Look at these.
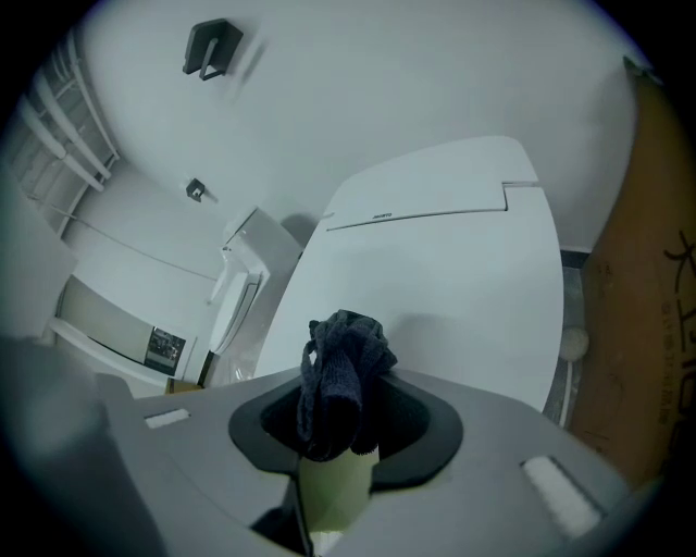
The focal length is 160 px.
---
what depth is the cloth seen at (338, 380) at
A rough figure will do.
about 7 centimetres
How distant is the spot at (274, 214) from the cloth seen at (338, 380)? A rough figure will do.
about 111 centimetres
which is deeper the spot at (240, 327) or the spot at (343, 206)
the spot at (240, 327)
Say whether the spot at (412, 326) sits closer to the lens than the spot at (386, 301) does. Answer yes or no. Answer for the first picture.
yes
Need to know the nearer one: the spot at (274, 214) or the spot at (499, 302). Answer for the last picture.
the spot at (499, 302)
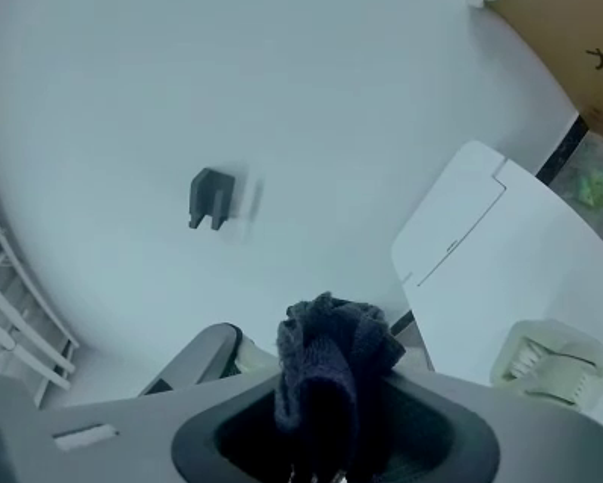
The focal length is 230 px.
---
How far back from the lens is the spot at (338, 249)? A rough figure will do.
about 85 centimetres
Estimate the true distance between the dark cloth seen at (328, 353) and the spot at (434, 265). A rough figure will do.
about 50 centimetres
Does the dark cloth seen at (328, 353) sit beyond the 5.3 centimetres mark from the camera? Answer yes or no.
yes
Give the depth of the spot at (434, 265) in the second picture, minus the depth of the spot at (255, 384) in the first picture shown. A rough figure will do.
41 centimetres
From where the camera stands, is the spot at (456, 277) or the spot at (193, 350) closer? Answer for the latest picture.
the spot at (193, 350)
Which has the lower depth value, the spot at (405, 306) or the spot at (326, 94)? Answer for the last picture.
the spot at (326, 94)
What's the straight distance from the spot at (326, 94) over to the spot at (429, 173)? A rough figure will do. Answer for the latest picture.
about 38 centimetres
